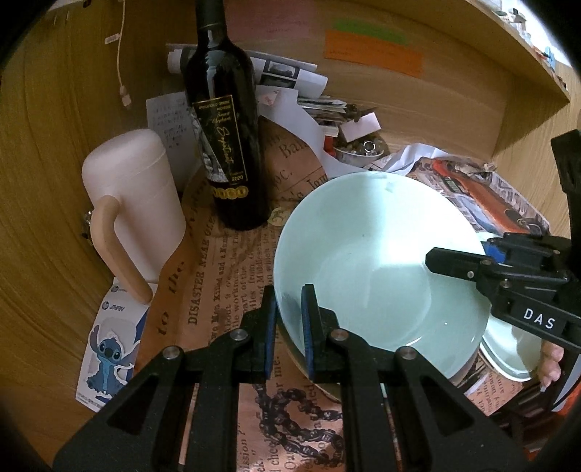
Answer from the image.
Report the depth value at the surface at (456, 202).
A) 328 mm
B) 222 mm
A) 328 mm
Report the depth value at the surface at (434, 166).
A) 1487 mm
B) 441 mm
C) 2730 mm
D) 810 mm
B) 441 mm
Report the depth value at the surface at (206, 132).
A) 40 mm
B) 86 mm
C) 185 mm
C) 185 mm
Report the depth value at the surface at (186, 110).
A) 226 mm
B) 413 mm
A) 226 mm
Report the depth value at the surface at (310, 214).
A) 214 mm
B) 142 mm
B) 142 mm
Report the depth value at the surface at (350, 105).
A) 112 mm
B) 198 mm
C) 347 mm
C) 347 mm
